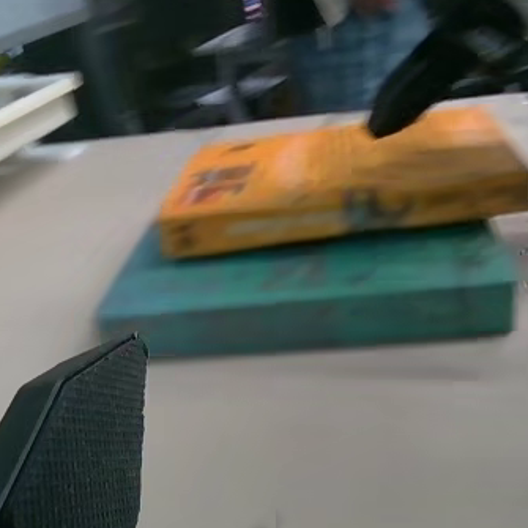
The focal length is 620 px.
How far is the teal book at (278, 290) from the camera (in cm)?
32.6
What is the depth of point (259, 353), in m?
0.34
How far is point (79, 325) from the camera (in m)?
0.36
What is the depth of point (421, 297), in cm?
30.9
